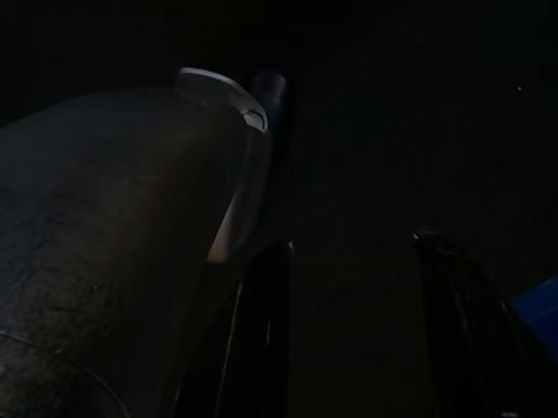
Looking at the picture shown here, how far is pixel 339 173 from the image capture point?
0.633m

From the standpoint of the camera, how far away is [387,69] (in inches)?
23.71

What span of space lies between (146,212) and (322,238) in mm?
527

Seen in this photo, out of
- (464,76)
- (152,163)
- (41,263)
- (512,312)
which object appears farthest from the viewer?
(464,76)

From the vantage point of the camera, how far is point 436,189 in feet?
2.028

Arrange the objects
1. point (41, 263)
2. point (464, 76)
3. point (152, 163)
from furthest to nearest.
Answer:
1. point (464, 76)
2. point (152, 163)
3. point (41, 263)

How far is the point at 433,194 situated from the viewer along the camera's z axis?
62.0 centimetres

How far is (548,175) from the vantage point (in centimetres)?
59.1

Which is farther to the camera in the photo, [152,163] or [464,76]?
[464,76]

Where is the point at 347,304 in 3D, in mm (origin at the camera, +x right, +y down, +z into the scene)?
(84, 116, 666)

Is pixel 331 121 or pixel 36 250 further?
pixel 331 121

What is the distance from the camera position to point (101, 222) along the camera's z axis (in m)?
0.118

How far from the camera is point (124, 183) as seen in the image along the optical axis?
133 millimetres

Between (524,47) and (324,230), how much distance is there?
307 mm

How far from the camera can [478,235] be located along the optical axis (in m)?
0.618

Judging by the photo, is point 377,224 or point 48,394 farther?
point 377,224

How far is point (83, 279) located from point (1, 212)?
21mm

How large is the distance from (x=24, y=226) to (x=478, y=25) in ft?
1.887

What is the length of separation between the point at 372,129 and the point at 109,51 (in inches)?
12.61

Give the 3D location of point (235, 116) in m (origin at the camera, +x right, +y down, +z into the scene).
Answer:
(-0.024, -0.052, 0.298)

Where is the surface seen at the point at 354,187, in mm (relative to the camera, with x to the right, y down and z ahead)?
(89, -25, 633)

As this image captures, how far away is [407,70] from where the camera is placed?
1.963 feet
